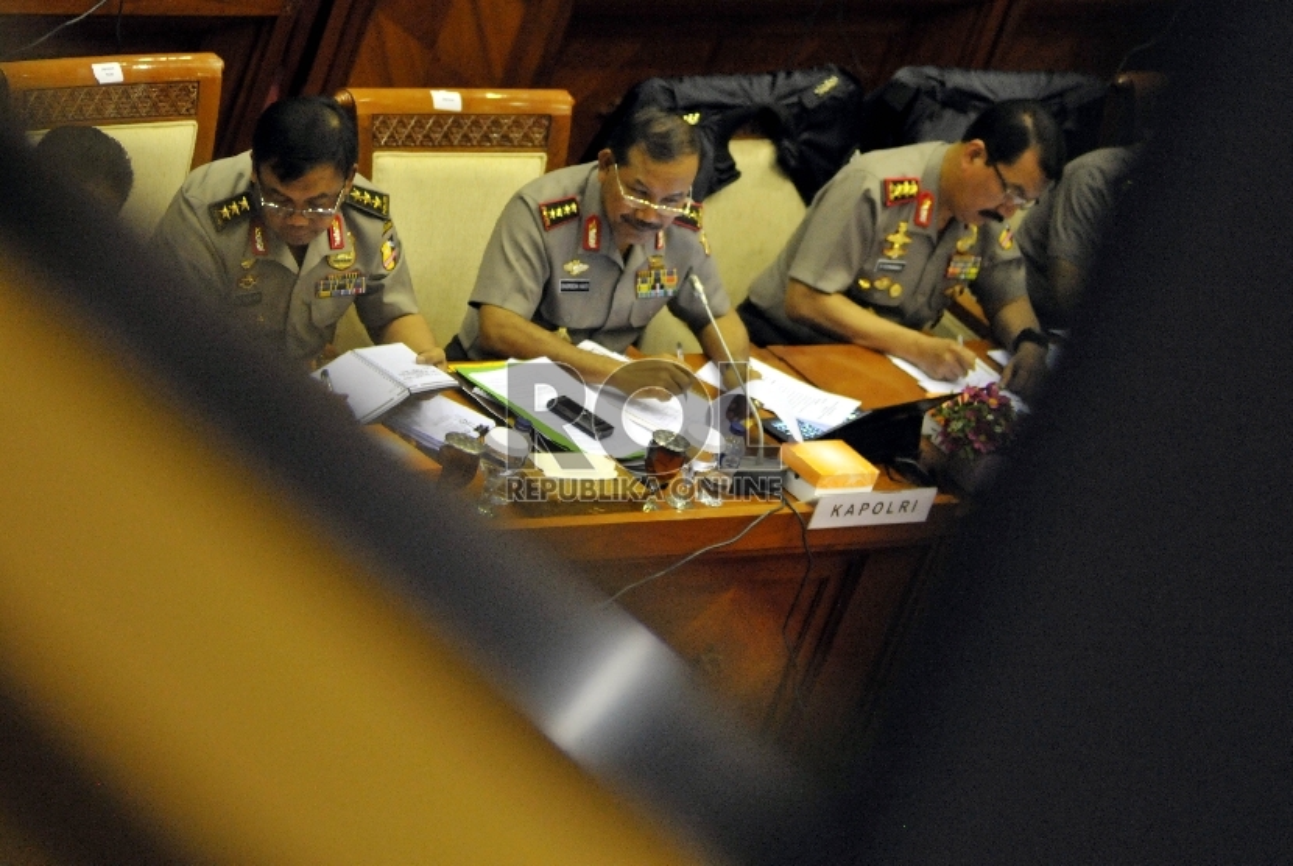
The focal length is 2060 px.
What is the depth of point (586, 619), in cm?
171.0
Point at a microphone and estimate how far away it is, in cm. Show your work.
Position in the image: (750, 408)
Edge pixels: (695, 274), (761, 485)
Span in the image = √((761 − 695)² + (485 − 274)²) = 221 px
Actual span ≈ 42.9 cm
Distance from the camera = focal length × actual span ÷ span in the image = 2060 × 42.9 ÷ 221 = 399.9 cm
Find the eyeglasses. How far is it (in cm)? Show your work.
Position in the image: (301, 211)
Edge pixels: (260, 206), (337, 209)
Span in the image = √((337 − 260)² + (209 − 206)²) = 77 px
Actual span ≈ 14.8 cm
Distance from the camera = focal length × actual span ÷ span in the image = 2060 × 14.8 ÷ 77 = 395.9 cm
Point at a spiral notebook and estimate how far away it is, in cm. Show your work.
Position in the image: (380, 379)
Edge pixels: (310, 374), (455, 379)
Span in the image = √((455 − 310)² + (379 − 374)²) = 145 px
Actual span ≈ 24.2 cm
Distance from the camera = focal length × actual span ÷ span in the image = 2060 × 24.2 ÷ 145 = 343.8 cm
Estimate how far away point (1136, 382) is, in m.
1.680
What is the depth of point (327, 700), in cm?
167.4
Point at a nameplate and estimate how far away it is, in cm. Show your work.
Position in the image: (873, 508)
Edge pixels: (809, 517), (932, 502)
Span in the image = √((932 − 809)² + (517 − 502)²) = 124 px
Actual span ≈ 24.2 cm
Distance from the camera = focal length × actual span ÷ span in the image = 2060 × 24.2 ÷ 124 = 402.0 cm
